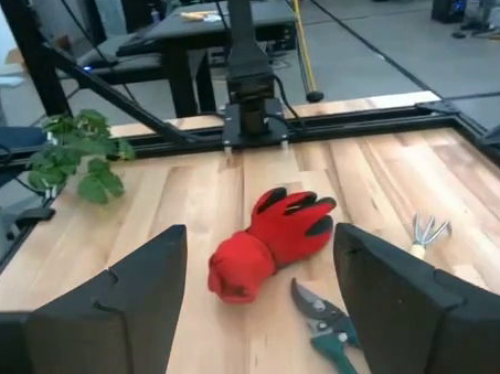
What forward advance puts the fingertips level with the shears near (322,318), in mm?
approximately 184 millimetres
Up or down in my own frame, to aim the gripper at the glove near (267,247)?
down
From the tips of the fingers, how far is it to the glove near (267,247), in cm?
approximately 30.0 centimetres
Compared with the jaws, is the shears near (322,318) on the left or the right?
right
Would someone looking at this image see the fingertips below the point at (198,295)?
no
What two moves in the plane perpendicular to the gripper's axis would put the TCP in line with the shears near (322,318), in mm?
right: 82 millimetres / down: 198 millimetres
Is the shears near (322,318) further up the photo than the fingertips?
no
